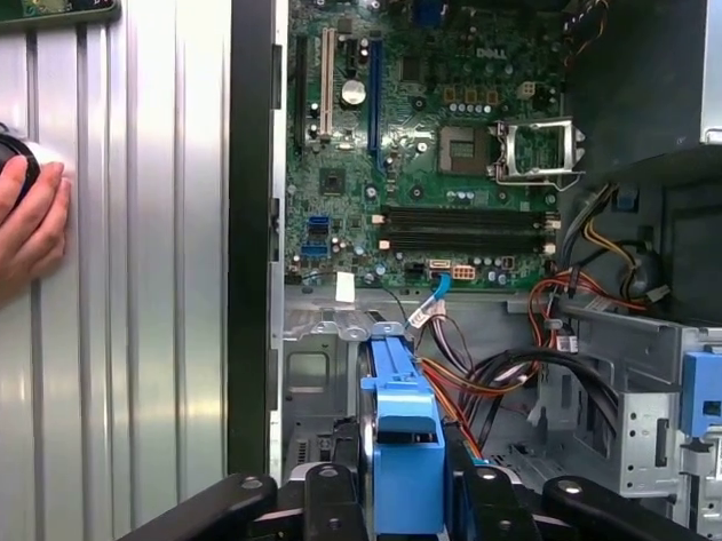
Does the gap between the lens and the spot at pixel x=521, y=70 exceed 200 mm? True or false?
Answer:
True.
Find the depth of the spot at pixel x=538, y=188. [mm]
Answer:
396 mm.
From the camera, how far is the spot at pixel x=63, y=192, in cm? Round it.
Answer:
37 cm.
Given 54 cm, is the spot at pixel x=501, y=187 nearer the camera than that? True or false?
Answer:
True.
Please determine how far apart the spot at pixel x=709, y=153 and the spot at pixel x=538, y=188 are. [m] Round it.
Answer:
0.13 m.
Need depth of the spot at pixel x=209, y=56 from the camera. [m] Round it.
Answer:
0.39 m.
